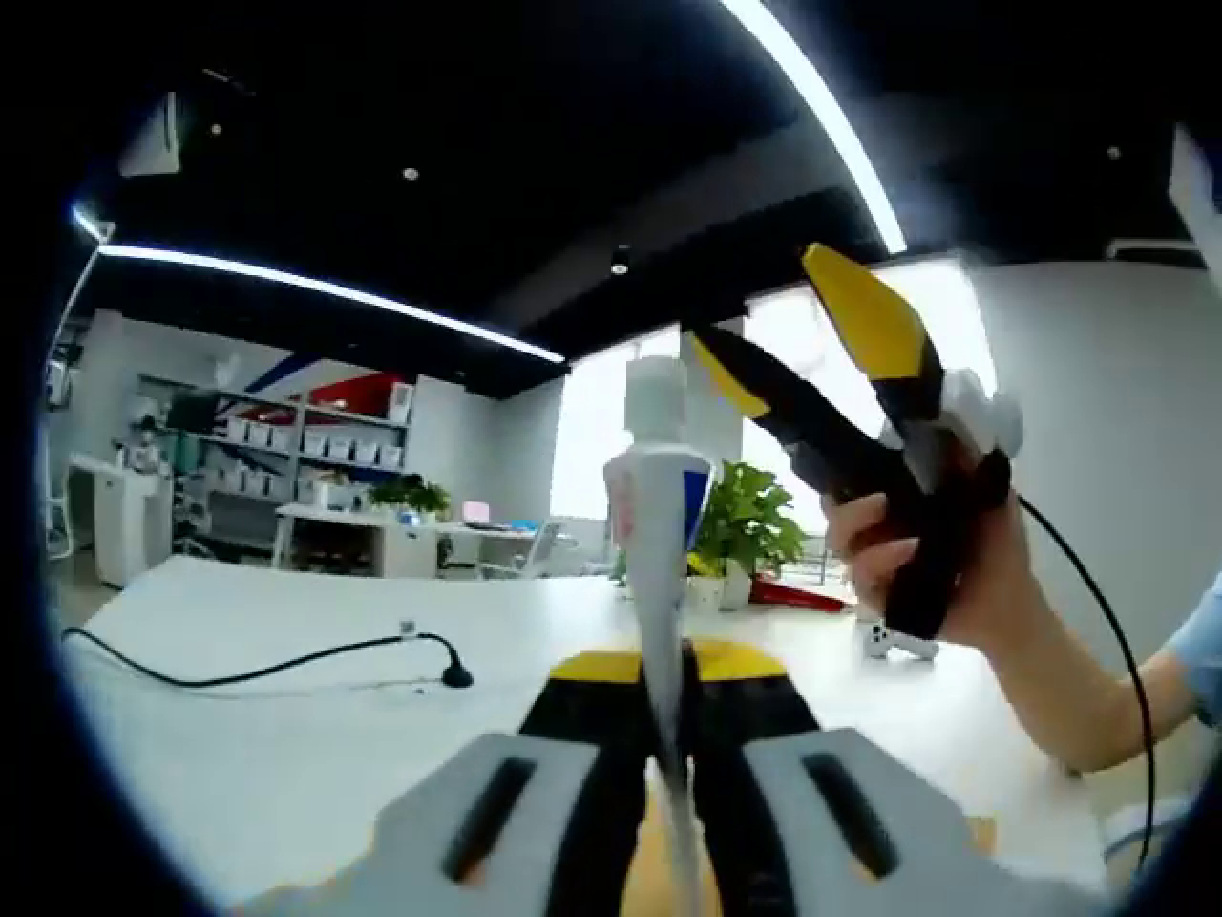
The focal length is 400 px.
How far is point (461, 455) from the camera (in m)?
4.840
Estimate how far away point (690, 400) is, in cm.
315.2
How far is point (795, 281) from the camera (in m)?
2.619
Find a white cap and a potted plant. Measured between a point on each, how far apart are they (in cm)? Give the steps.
White cap: pixel (655, 411), depth ≈ 8.7 cm
Potted plant: pixel (745, 535), depth ≈ 90.1 cm
Gap across the image ≈ 26.5 cm
Depth gap = 90.1 - 8.7 = 81.4 cm
Straight-line distance = sqrt(gap across the image^2 + depth gap^2) = sqrt(26.5^2 + 81.4^2) = 85.6 cm
